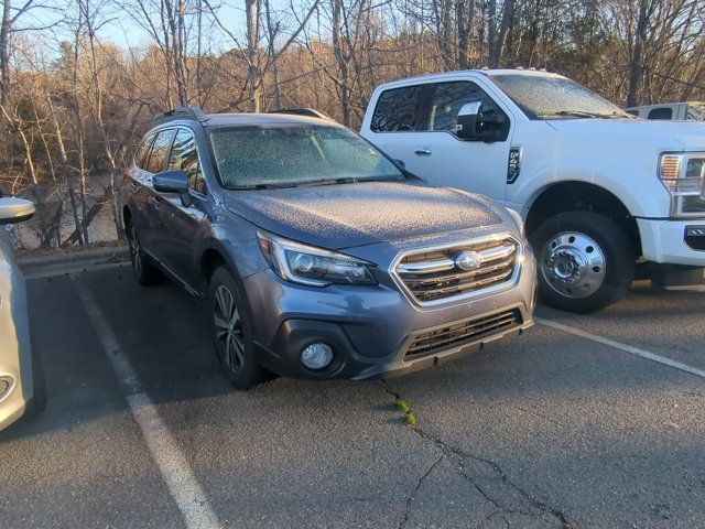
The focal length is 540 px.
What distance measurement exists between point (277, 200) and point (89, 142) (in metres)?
12.3

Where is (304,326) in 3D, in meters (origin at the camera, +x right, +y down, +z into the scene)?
(-0.25, 0.33, 2.83)

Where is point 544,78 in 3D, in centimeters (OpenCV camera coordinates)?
(200, -193, 564)

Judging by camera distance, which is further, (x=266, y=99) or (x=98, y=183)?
(x=98, y=183)

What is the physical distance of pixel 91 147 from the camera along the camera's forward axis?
45.8ft

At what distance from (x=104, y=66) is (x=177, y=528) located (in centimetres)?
1170

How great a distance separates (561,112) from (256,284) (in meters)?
3.49

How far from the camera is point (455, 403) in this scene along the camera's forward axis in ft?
10.6

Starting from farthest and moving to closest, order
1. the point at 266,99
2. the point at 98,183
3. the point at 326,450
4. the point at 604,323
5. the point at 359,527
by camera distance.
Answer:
the point at 98,183 > the point at 266,99 > the point at 604,323 > the point at 326,450 > the point at 359,527

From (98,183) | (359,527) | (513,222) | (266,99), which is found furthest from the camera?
(98,183)

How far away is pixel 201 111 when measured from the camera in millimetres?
4680

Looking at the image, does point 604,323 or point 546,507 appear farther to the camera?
point 604,323

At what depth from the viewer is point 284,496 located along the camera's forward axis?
2.50 m

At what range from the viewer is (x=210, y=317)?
3.61 metres

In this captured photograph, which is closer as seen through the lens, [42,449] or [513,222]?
[42,449]

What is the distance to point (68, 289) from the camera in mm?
5977

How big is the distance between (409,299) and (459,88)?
3422mm

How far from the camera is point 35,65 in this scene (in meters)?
11.4

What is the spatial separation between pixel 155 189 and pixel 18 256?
4330 mm

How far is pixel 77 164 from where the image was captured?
47.3 feet

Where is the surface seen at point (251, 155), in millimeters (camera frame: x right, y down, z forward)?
(-759, -817, 4078)

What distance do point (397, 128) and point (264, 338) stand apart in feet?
13.4

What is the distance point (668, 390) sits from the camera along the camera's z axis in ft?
10.8
